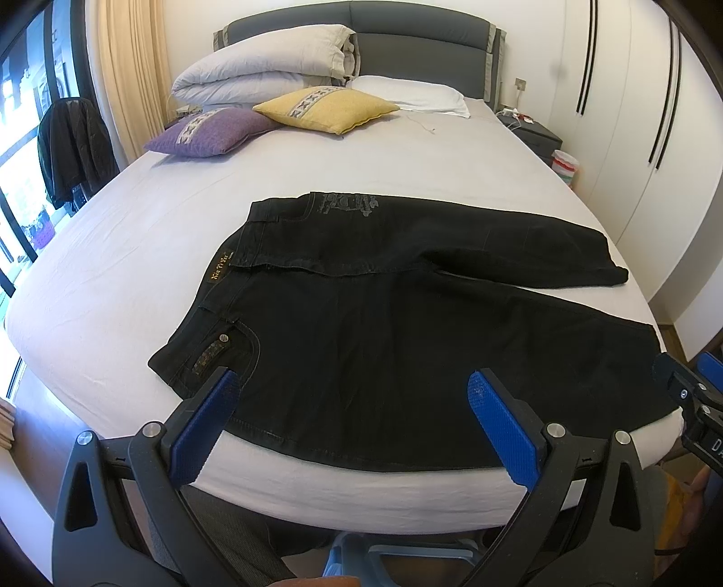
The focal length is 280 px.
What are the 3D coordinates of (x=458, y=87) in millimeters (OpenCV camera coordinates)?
(711, -1416, 1444)

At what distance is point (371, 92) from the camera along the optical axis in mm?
1236

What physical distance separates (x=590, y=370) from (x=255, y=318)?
469 mm

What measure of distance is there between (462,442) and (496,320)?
0.17m

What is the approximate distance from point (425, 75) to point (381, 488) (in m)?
2.07

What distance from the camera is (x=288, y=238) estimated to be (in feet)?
1.46

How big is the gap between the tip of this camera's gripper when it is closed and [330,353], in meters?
0.18

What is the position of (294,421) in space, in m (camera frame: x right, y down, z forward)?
(-0.060, 0.127, 0.255)

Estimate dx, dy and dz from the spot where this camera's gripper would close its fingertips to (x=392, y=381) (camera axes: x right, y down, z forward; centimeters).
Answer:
(4.0, 5.8, 15.5)

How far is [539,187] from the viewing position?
68.2 cm

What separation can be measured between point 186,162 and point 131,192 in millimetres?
233

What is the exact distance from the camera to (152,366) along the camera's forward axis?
28.6 centimetres

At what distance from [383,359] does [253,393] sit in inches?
5.79

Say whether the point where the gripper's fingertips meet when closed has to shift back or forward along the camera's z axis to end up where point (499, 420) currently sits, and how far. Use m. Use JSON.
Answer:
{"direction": "back", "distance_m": 0.046}

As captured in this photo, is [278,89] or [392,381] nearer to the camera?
[392,381]

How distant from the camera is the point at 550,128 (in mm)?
1650

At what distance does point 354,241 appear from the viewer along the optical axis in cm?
44.6

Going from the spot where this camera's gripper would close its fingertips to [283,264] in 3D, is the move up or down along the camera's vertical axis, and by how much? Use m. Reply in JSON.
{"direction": "up", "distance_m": 0.078}

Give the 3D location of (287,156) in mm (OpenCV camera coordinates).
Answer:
(-202, -410, 749)

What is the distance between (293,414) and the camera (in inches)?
10.23

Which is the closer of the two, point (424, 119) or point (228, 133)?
point (228, 133)

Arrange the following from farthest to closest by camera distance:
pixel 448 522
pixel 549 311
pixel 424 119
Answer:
pixel 424 119 → pixel 549 311 → pixel 448 522

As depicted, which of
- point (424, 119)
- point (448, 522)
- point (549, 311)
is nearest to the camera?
point (448, 522)

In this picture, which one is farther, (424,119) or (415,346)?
(424,119)

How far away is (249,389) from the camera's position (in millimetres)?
275

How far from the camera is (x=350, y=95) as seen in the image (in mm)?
867

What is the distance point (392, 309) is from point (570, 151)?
2.22 meters
